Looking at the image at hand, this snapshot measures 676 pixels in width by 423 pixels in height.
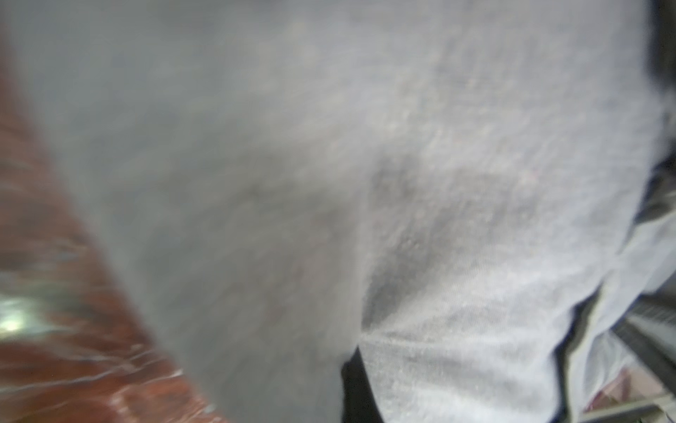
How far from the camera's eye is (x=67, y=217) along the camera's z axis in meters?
0.062

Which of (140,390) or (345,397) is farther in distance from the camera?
(140,390)

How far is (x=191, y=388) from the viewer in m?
0.094

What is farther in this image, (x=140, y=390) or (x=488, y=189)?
(x=140, y=390)

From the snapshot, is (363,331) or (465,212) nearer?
(465,212)

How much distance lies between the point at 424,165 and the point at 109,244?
0.294 feet

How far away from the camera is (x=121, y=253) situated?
6.8 centimetres

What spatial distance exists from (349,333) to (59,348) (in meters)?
0.094

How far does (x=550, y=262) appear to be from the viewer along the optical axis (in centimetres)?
8.0

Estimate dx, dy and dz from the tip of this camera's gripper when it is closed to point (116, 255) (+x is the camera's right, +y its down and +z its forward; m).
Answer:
(-0.063, -0.039, -0.026)

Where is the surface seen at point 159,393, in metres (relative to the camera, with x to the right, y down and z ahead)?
(-0.068, 0.065, 0.090)

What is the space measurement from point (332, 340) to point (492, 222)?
6.4cm

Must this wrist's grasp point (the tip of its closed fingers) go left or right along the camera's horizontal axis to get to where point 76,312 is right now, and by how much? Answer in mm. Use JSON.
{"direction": "left", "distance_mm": 78}

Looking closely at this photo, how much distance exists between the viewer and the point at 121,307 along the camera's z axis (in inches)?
2.93

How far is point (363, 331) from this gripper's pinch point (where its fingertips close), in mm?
13

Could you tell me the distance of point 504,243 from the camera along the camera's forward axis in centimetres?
7.3

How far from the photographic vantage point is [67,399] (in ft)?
0.262

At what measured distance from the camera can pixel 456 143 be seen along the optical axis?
0.061 meters

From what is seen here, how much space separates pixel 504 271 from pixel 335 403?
2.54 inches

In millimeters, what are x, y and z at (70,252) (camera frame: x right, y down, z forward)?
(-73, 11, 65)

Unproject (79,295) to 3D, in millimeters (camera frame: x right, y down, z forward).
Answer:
(-76, 23, 70)

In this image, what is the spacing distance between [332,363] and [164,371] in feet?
0.211

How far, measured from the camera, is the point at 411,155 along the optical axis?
0.200ft

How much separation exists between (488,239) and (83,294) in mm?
122
